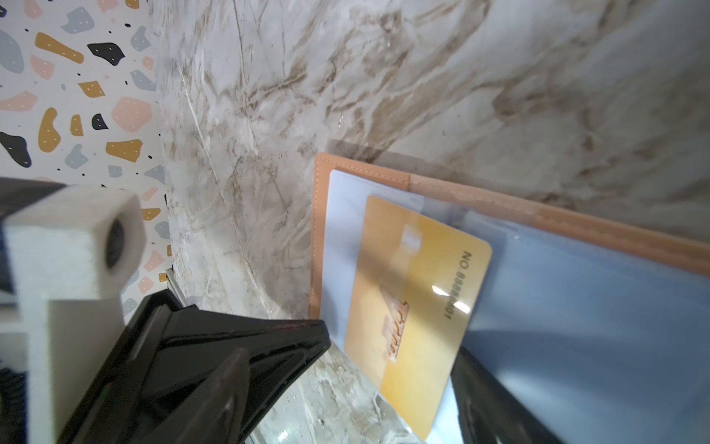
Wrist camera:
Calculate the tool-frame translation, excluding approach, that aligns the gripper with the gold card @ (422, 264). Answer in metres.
Shift 0.029 metres right and 0.029 metres up.

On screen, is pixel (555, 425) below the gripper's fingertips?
Yes.

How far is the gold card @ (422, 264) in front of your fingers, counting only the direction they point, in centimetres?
I'd say 1.8 centimetres.

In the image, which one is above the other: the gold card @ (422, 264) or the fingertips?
In the image, the gold card @ (422, 264) is above the fingertips.

